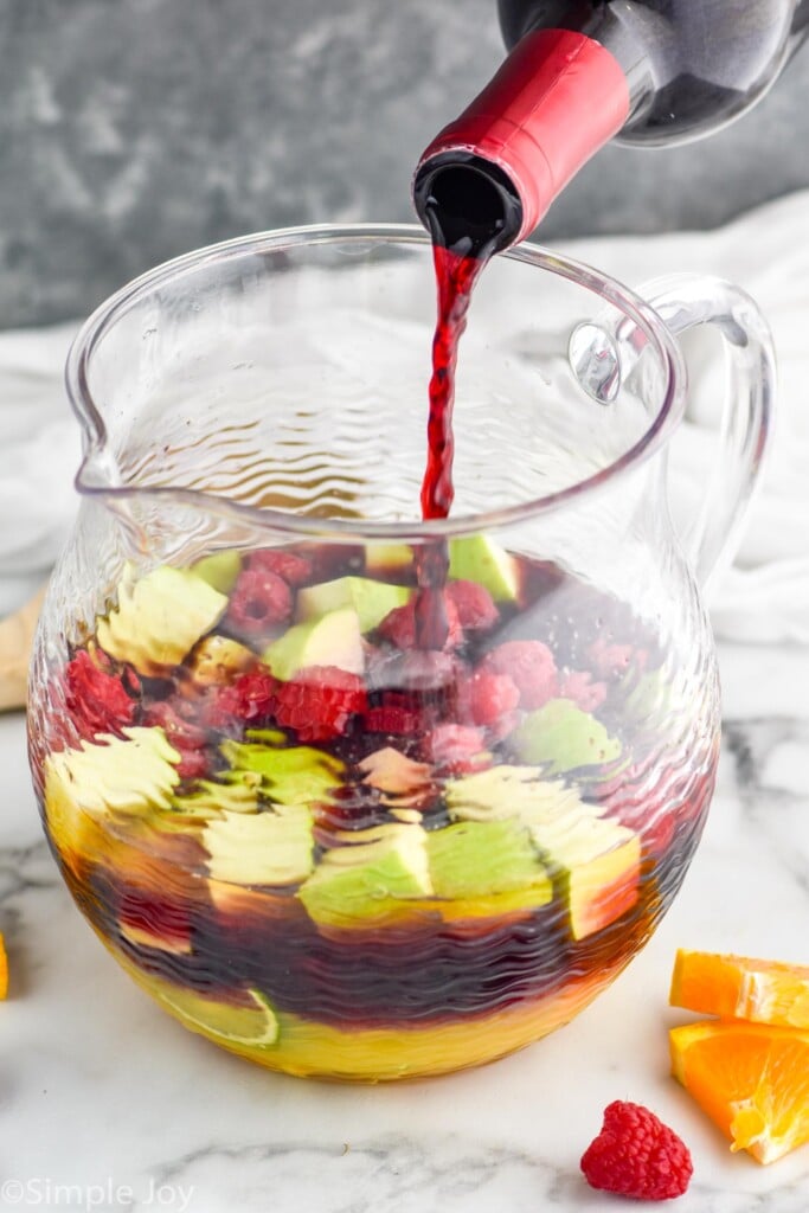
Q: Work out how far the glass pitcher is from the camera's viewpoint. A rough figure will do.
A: 64 cm
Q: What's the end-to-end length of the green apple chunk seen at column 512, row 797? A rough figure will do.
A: 4 cm
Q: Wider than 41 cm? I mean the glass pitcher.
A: no
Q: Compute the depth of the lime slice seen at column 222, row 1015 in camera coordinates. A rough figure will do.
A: 67 cm
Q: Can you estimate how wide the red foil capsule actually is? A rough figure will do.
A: 3 cm
